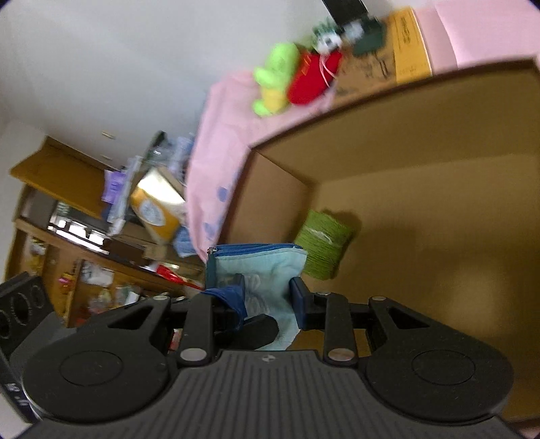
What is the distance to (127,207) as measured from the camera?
80.3cm

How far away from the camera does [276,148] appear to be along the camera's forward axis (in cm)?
28.0

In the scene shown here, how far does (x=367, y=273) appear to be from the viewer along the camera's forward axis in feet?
0.758

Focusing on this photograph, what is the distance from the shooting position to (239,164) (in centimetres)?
56.2

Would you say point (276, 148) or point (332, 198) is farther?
point (332, 198)

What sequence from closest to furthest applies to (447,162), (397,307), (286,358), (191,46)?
(286,358), (397,307), (447,162), (191,46)

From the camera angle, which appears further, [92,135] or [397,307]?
[92,135]

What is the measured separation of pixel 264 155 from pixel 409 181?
0.170m

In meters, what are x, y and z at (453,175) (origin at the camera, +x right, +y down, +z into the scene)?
(0.173, -0.043, 0.188)

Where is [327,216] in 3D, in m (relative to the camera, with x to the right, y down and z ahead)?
(0.062, -0.006, 0.268)

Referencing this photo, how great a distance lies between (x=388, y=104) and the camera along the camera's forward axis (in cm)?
16.7

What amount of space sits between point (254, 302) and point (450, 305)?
0.513 feet

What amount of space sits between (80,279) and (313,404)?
2.382m

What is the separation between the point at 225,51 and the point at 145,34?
25.4 centimetres

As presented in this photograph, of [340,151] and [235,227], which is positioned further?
[235,227]

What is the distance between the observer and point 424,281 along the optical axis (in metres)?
0.182

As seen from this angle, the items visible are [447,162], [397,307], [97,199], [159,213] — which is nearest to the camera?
[397,307]

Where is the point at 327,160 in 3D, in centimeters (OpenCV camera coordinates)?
(6.5, -6.9, 27.3)

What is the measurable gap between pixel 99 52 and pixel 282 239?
2.893 feet

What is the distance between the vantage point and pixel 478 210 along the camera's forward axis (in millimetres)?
160

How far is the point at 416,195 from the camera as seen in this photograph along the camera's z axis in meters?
0.216

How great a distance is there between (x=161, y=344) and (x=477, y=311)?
208 millimetres

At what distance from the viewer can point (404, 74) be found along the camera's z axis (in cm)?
26.2
